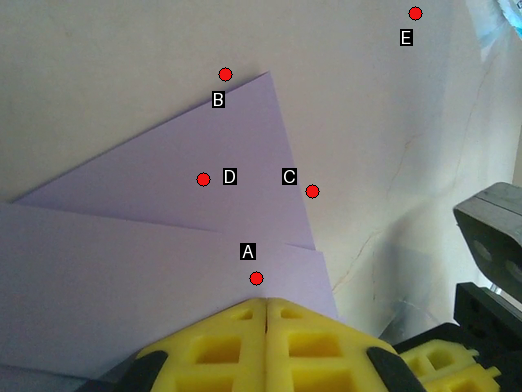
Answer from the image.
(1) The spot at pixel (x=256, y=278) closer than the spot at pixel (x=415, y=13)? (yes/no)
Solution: Yes
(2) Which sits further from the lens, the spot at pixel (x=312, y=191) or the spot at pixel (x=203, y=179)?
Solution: The spot at pixel (x=312, y=191)
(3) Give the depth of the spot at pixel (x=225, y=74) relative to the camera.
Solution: 0.074 meters
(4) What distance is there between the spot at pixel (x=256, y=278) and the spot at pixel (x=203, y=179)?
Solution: 0.035 meters
